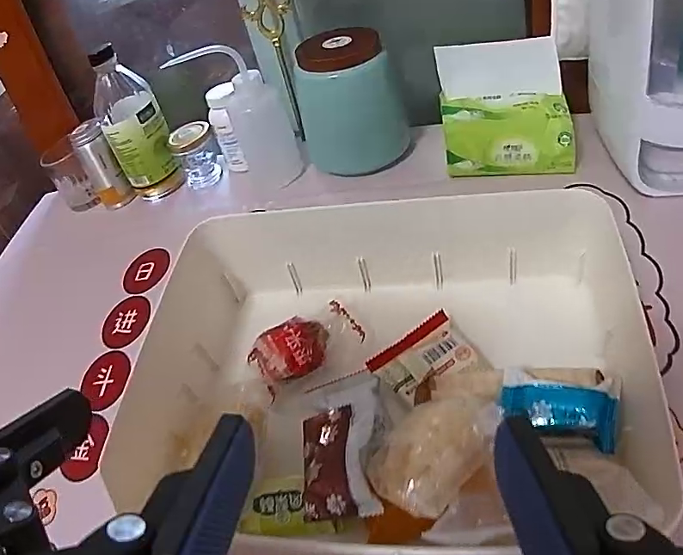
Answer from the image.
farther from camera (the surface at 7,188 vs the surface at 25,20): the surface at 7,188
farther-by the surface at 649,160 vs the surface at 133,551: 33.3cm
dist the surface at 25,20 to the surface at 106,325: 41.2cm
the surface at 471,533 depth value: 21.0cm
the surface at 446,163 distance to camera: 53.4cm
